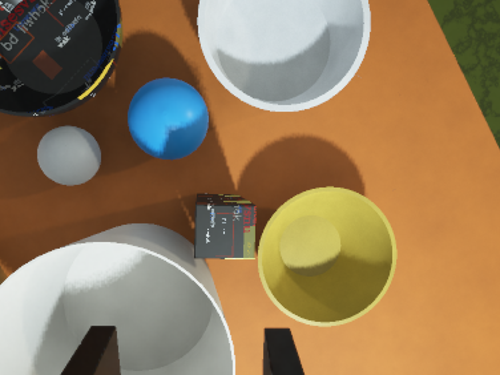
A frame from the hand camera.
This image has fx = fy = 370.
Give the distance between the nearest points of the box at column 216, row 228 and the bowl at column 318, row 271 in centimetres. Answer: 1.2
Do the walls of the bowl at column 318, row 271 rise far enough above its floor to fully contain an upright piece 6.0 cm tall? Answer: no
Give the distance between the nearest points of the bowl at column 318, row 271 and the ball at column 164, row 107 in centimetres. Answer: 7.1
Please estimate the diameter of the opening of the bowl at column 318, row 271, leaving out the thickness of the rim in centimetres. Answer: 9.4
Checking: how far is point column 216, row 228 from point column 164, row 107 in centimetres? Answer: 8.9
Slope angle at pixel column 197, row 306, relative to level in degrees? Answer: 0
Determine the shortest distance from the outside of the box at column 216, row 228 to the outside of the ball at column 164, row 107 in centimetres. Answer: 2.9
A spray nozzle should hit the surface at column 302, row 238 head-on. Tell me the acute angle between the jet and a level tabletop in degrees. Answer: 90
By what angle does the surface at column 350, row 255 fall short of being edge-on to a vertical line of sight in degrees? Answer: 35
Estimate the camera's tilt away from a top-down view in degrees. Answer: 8
